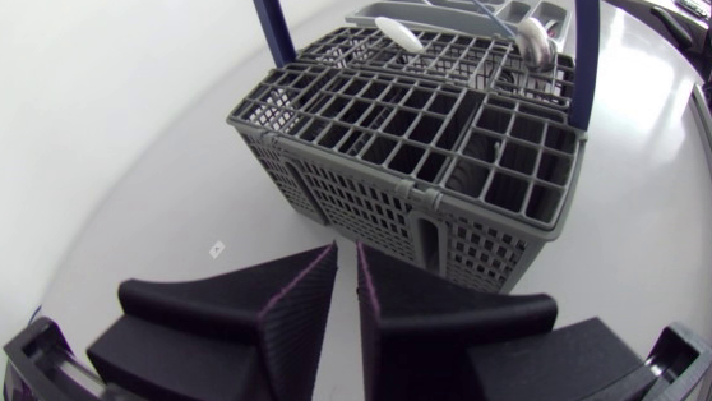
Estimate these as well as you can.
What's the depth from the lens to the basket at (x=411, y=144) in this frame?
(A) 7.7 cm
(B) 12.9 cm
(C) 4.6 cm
B
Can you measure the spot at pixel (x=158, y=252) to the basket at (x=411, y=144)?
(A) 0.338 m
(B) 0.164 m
A
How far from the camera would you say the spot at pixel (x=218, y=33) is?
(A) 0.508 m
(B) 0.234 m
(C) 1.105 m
A
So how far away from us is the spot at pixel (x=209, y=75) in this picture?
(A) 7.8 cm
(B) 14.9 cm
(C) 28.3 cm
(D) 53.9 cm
D
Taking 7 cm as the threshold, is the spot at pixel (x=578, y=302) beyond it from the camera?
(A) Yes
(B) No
A
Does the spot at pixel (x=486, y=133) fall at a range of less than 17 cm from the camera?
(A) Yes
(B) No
A
